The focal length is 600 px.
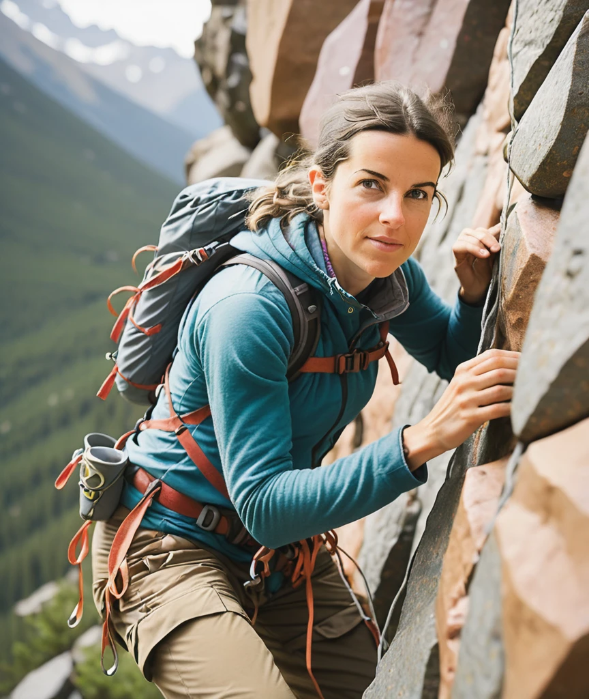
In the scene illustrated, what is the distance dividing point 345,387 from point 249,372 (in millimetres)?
441

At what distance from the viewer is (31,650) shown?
9.60 metres

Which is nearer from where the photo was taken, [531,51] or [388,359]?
[531,51]

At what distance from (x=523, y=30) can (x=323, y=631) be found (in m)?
2.24

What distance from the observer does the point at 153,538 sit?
6.52 ft

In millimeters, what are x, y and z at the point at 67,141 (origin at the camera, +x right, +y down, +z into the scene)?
(-8617, -7891, 22922)

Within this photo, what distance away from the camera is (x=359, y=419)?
3822 mm

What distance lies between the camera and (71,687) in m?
8.70

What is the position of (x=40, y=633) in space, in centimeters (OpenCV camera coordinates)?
(-421, 471, 1000)

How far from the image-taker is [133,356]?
2.24 metres

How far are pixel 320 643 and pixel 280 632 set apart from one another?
165 millimetres

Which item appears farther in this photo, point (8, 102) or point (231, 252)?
point (8, 102)

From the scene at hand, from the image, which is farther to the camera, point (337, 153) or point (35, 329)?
point (35, 329)

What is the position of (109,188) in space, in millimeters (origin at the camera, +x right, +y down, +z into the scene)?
(-7156, -6207, 23312)

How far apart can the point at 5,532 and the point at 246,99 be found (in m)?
10.0

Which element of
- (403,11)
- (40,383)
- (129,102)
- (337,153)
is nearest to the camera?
(337,153)

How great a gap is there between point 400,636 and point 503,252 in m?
1.10

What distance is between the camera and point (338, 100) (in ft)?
6.45

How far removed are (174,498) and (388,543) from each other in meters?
1.25

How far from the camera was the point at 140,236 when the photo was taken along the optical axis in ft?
75.1

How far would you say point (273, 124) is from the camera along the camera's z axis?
646cm

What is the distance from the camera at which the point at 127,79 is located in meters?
47.0

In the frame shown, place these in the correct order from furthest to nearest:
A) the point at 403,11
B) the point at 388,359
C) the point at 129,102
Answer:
the point at 129,102, the point at 403,11, the point at 388,359
